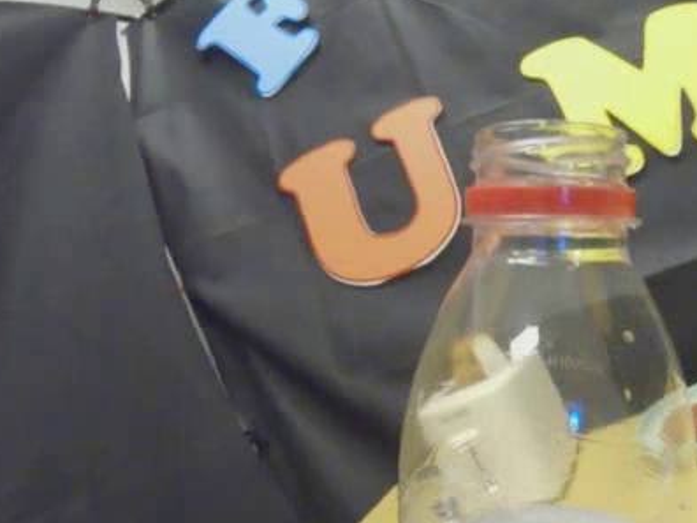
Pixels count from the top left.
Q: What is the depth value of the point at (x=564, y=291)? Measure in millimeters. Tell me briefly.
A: Around 89 millimetres.
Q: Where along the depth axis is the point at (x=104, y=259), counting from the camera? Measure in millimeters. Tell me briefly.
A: Estimated at 960 millimetres.
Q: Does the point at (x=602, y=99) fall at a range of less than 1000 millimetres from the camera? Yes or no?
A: Yes.
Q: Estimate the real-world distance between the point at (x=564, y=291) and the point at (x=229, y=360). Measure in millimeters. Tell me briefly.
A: Best guess: 998 millimetres.
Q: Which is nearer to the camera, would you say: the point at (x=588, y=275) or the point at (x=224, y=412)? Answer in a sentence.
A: It looks like the point at (x=588, y=275) is nearer.
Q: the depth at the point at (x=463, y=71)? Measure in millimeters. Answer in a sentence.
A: I'd say 885 millimetres.
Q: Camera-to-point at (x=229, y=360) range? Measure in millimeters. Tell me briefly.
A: Approximately 1032 millimetres.
